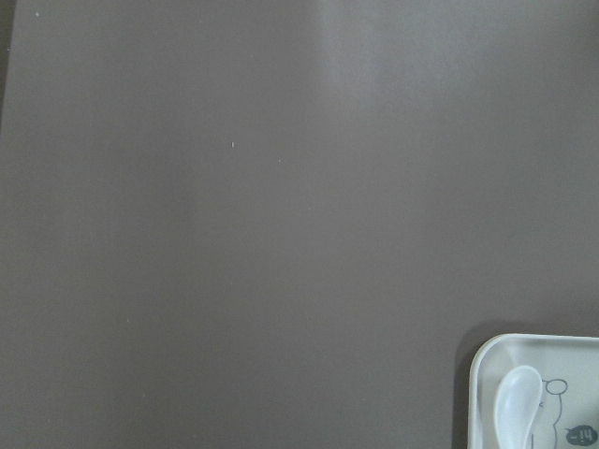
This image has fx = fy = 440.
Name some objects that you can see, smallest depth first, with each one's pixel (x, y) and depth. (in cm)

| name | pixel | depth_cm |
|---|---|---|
| white spoon | [518, 397] | 31.9 |
| white tray | [567, 417] | 34.1 |

